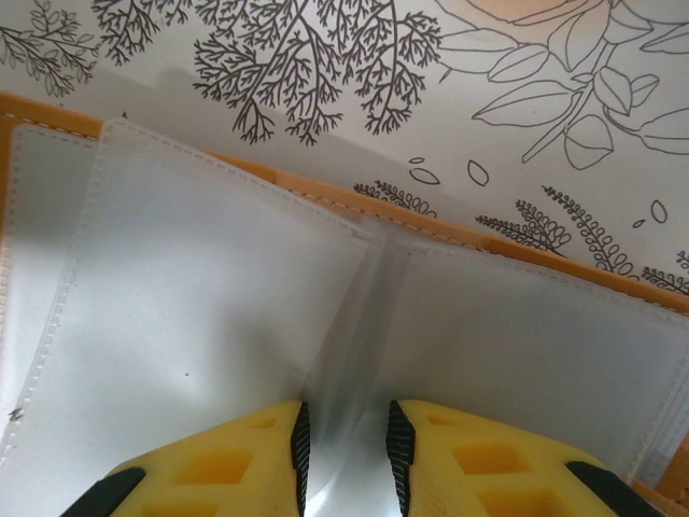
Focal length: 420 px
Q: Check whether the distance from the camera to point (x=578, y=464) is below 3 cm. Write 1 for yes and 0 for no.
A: 0
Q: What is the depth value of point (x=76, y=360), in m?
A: 0.093
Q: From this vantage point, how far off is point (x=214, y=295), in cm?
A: 8.5
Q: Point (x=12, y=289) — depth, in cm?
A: 9.2
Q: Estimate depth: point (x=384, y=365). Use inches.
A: 3.3
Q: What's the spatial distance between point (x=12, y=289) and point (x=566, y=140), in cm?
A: 12.0
